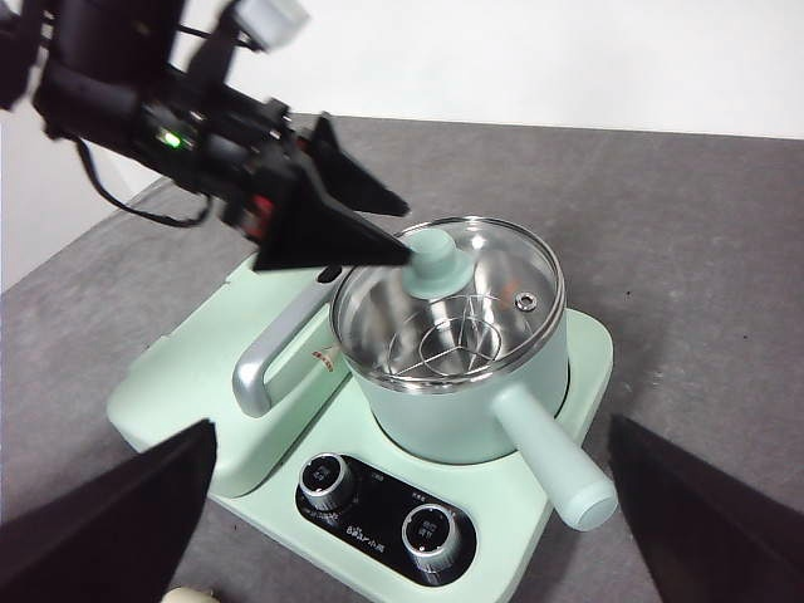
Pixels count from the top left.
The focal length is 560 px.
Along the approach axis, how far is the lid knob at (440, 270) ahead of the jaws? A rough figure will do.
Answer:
23 cm
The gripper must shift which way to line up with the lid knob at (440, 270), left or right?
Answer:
right
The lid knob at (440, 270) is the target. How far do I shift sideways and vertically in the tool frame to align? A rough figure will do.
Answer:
right by 2 cm, down by 4 cm
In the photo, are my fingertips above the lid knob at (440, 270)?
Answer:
no
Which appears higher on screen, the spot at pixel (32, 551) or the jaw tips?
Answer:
the jaw tips
